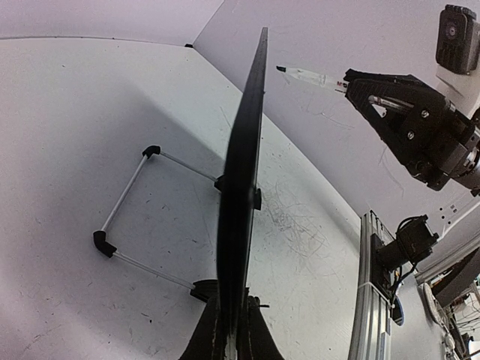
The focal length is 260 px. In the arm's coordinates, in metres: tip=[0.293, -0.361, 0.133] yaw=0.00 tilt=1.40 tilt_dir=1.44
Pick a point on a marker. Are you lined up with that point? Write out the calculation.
Marker: pixel (322, 80)
Spot straight below the gripper: (136, 348)
Error right in the image: about 0.024 m
Error up in the image: about 0.134 m
Image right, in the arm's axes = (cos(yaw), sin(yaw)) = (cos(0.00), sin(0.00)) = (1.000, 0.000)
Image up, in the arm's axes = (-sin(yaw), cos(yaw)) = (0.000, 1.000)
Move = error right * image right + error up * image up = 0.024 * (1.000, 0.000) + 0.134 * (0.000, 1.000) = (0.024, 0.134) m
Goal = tip + move = (0.293, -0.361) + (0.024, 0.134) = (0.317, -0.227) m
Distance to move = sqrt(0.024^2 + 0.134^2) = 0.136 m
Lined up (within 0.02 m)? 0.136 >= 0.02, so no
